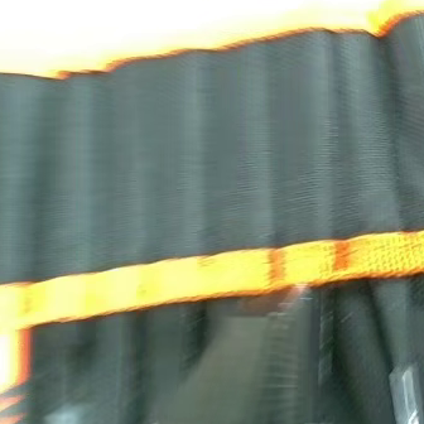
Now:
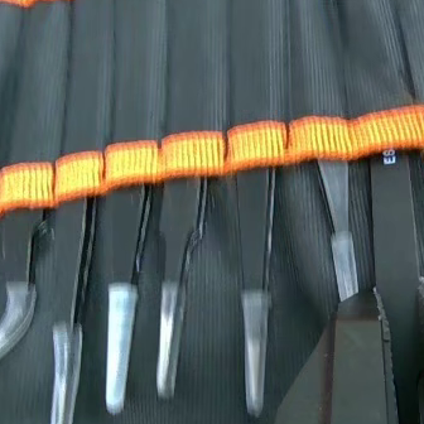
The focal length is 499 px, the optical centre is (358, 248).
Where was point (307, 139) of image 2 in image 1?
[359, 259]
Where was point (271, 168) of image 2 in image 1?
[322, 287]
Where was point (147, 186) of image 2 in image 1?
[190, 302]
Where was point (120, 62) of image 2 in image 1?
[155, 155]
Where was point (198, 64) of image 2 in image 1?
[240, 162]
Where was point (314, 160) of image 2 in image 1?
[369, 281]
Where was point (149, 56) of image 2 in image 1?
[186, 150]
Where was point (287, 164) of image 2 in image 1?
[339, 283]
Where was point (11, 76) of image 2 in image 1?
[41, 167]
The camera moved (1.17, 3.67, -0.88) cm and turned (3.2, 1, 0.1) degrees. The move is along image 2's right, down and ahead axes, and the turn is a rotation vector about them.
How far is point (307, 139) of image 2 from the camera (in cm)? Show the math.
In image 1: (359, 259)
Lens distortion: small
Without the rotation = (359, 259) rotated by (-3.2, -1, -0.1) degrees = (350, 287)
Shift in y = 287 - 139 = 148 px
Pixels from centre = 287 - 248 = 39 px
Depth = (focal length × move down - pixels from centre × move ahead) / shift = (499 × 3.67 - 39 × (-0.88)) / 148 = (1831.33 - (-34.32)) / 148 = 1865.65 / 148 = 12.6 cm
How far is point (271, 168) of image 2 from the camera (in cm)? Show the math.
In image 1: (322, 287)
Lens distortion: small
Without the rotation = (322, 287) rotated by (-3.2, -1, -0.1) degrees = (313, 315)
Shift in y = 315 - 168 = 147 px
Pixels from centre = 315 - 248 = 67 px
Depth = (focal length × move down - pixels from centre × move ahead) / shift = (499 × 3.67 - 67 × (-0.88)) / 147 = (1831.33 - (-58.96)) / 147 = 1890.29 / 147 = 12.9 cm
